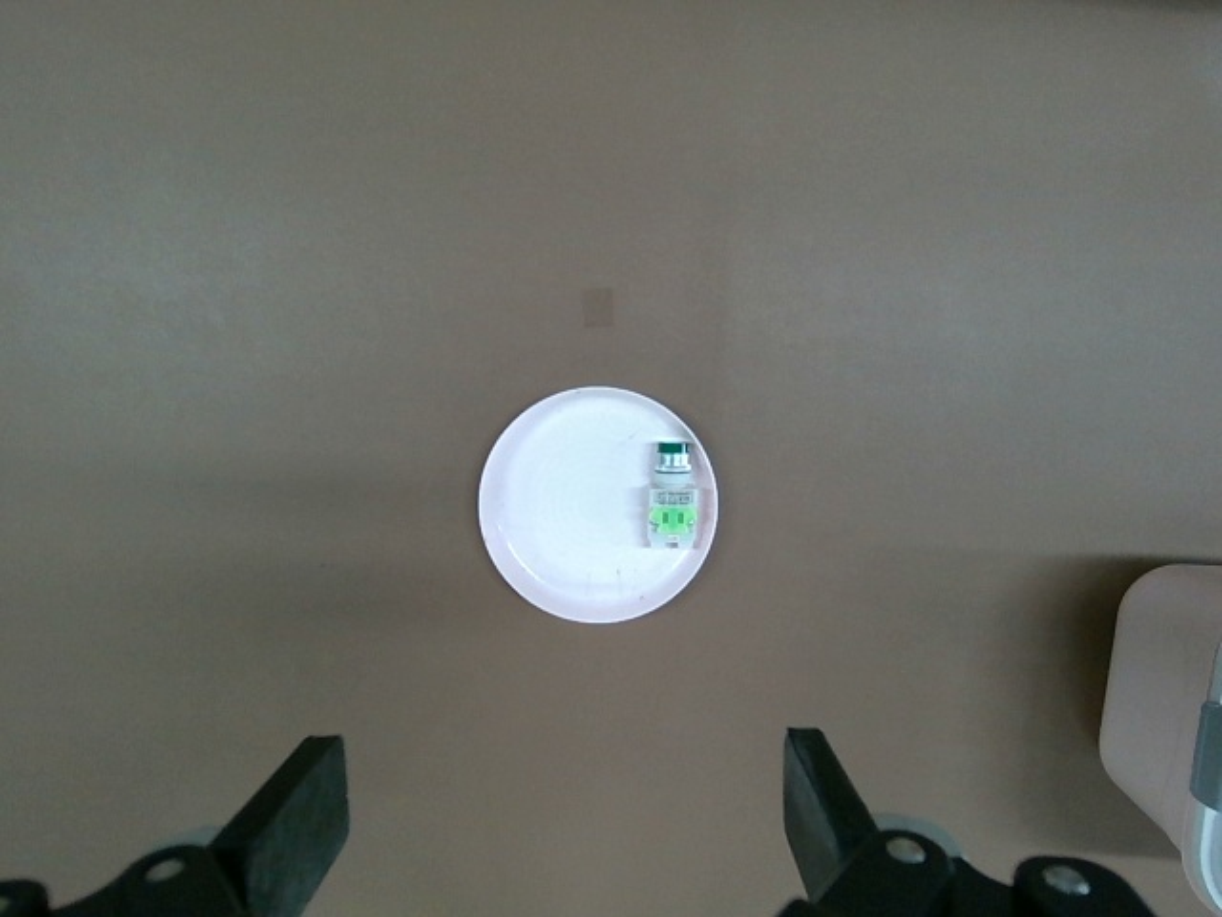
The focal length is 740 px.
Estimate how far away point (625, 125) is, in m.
0.554
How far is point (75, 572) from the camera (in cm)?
59.1
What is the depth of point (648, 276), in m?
0.567
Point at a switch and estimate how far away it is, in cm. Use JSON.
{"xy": [673, 503], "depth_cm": 55.7}
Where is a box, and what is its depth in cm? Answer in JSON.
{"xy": [1169, 688], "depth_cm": 51.3}
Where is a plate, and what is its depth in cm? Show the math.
Position in the image: (566, 516)
Endpoints: (513, 420), (682, 589)
Size in pixels = √((682 - 513)² + (589 - 420)²) = 239 px
Physical size ≈ 18.6 cm
Distance from the camera = focal length × physical size / size in pixels = 740 × 18.6 / 239 = 57.6 cm
